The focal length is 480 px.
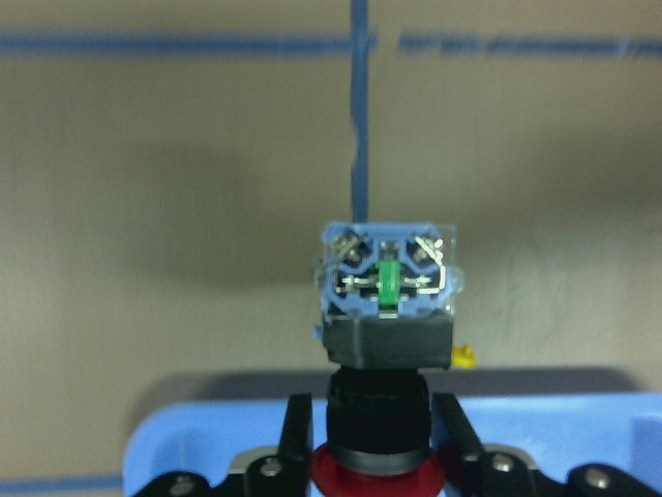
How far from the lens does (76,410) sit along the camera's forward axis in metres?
0.298

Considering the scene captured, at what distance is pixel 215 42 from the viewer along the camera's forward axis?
0.280 m

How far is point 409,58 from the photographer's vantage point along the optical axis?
0.948 ft

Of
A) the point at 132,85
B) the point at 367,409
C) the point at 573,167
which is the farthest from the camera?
the point at 573,167

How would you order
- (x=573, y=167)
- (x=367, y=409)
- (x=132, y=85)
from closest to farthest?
(x=367, y=409) → (x=132, y=85) → (x=573, y=167)

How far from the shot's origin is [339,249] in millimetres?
145

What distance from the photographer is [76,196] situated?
0.931 feet

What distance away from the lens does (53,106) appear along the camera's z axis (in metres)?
0.278

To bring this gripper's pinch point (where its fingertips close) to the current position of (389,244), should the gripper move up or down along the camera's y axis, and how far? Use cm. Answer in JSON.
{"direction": "up", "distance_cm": 5.9}

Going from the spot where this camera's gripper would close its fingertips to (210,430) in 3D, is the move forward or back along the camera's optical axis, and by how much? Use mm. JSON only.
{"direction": "forward", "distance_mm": 107}

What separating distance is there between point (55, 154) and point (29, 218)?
0.041 m

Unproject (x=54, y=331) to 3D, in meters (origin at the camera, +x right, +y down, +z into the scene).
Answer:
(-0.172, 0.051, 0.291)

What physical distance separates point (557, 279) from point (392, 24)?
0.191m

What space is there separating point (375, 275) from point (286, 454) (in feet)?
0.181

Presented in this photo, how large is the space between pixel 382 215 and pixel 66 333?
20.7cm

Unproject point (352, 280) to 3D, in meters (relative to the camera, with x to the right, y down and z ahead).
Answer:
(0.005, 0.010, 0.143)

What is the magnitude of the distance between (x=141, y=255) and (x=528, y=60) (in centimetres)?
26.5

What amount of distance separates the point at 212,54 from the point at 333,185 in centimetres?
10.5

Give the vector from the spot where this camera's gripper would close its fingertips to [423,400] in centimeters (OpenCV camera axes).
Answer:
(1.4, -1.3, -1.9)

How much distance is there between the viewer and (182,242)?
0.291 meters

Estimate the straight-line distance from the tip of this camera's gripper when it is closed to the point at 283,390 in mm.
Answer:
153

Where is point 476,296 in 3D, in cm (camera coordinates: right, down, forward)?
(9.0, 3.1, 30.7)

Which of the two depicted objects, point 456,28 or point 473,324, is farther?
point 473,324

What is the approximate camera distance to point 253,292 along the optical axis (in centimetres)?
29.9

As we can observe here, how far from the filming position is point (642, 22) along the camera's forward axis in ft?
0.970

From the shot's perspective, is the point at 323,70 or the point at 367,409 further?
the point at 323,70

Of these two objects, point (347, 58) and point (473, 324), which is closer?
point (347, 58)
